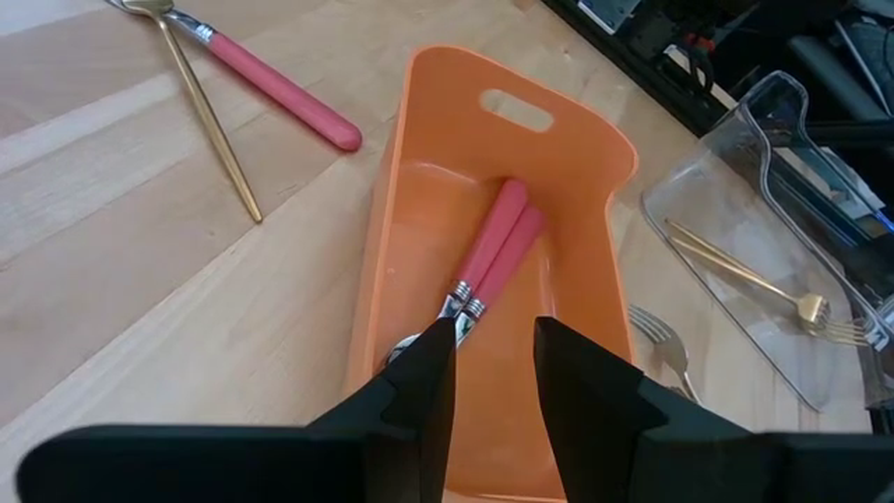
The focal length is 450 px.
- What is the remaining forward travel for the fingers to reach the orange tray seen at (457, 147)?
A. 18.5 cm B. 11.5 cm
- A.
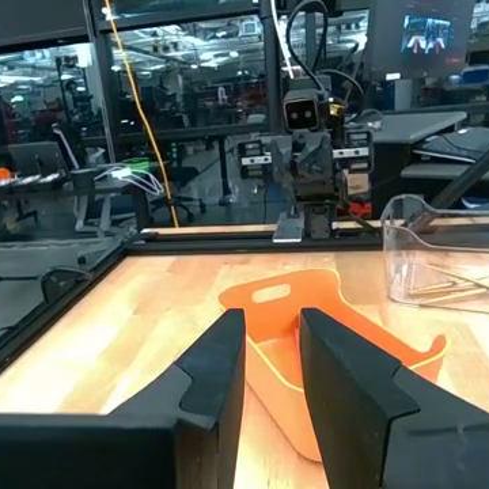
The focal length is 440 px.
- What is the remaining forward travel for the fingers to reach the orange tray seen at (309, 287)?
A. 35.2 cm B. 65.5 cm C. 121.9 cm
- A.
